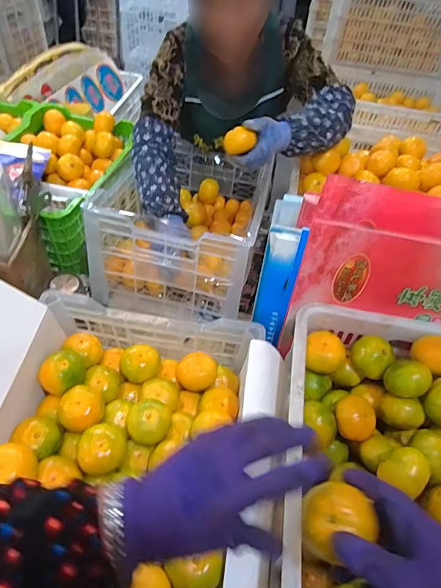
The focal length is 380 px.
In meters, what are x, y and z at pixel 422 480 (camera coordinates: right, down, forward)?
(0.240, 0.221, 0.457)

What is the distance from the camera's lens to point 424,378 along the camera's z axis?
0.546 m

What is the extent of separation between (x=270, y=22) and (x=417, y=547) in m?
0.980

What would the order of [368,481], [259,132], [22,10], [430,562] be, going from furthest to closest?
[22,10] > [259,132] > [368,481] > [430,562]

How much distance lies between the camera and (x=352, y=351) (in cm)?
62.2

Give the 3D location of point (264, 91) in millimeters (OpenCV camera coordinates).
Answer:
(102, -473, 900)

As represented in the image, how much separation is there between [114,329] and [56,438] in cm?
18.8

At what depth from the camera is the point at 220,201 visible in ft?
3.734

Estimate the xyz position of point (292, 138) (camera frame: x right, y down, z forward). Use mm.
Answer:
(148, -321, 793)

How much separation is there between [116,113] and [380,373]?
4.070 feet

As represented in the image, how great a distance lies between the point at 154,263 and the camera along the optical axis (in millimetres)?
784

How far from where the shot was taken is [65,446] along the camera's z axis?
0.550 metres

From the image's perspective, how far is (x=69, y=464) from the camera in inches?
20.61

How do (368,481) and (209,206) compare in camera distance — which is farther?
(209,206)

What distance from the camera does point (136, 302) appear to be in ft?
2.837

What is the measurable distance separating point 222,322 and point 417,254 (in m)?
0.362

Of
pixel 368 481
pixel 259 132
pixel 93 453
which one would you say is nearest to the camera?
pixel 368 481

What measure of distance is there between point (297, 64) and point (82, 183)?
23.24 inches

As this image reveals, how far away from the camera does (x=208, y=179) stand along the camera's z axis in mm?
1091

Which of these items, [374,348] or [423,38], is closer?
[374,348]

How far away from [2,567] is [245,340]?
40.5 cm

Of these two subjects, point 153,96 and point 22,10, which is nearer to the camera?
point 153,96

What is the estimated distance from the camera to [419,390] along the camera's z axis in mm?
549
